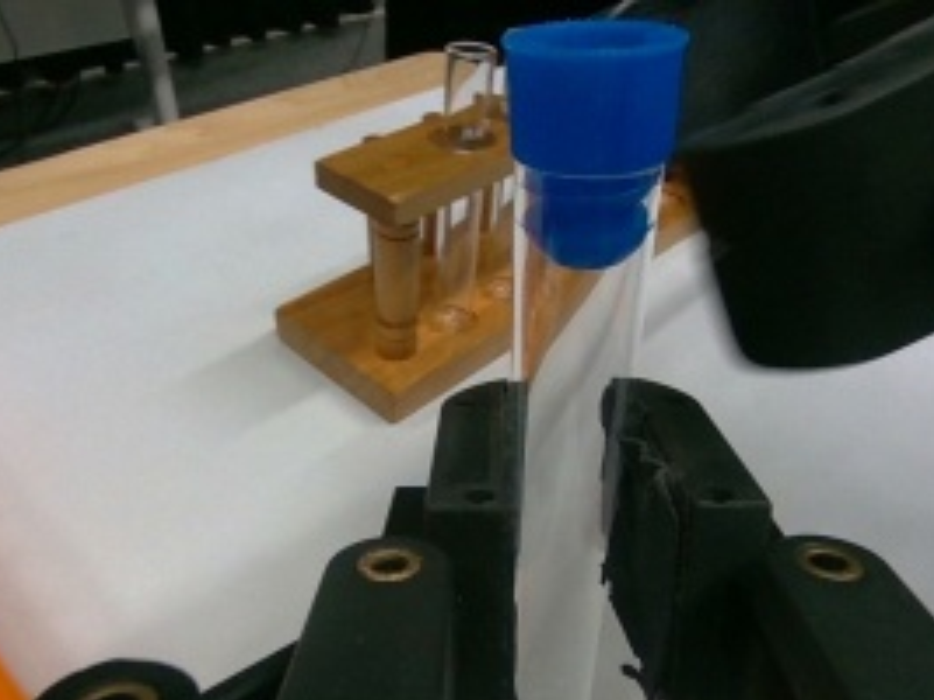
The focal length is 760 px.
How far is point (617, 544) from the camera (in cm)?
9.1
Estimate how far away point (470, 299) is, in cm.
28.3
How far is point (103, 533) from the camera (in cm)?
22.6
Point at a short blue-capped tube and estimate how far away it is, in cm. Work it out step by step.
Location: (592, 68)
Edge pixels: (512, 145), (673, 145)
Span in the image = 673 - 512 = 161 px
Real span ≈ 1.2 cm
Depth = focal length * real span / span in the image = 760 * 1.2 / 161 = 5.7 cm
